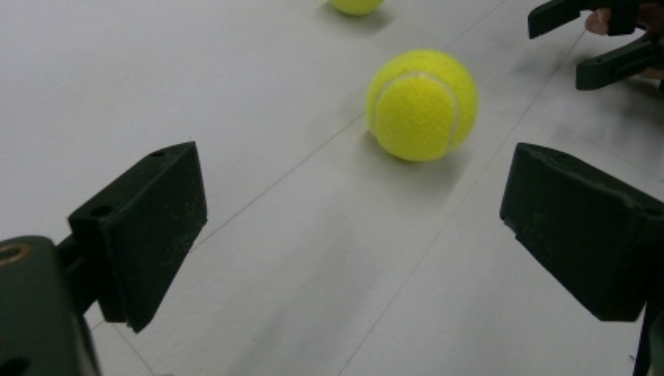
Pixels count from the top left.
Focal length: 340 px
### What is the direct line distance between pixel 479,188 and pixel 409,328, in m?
0.106

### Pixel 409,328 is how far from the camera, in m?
0.159

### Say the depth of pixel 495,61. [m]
0.316

